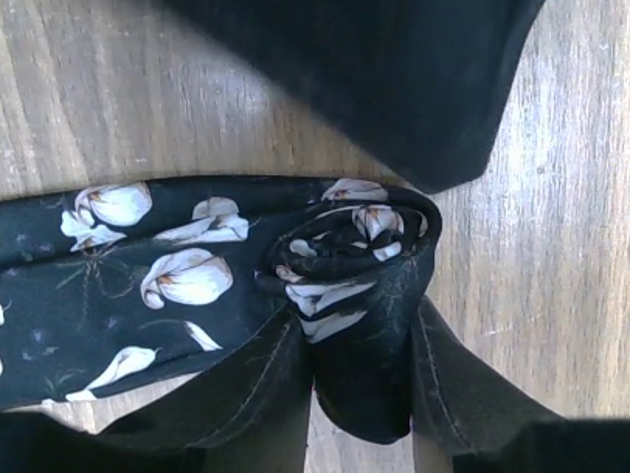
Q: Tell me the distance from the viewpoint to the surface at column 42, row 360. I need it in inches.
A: 5.9 inches.
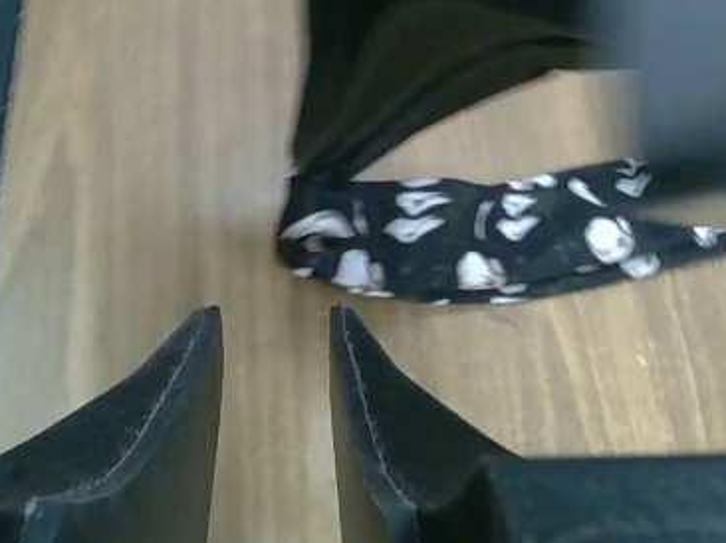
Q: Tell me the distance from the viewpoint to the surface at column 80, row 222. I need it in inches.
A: 9.2 inches.
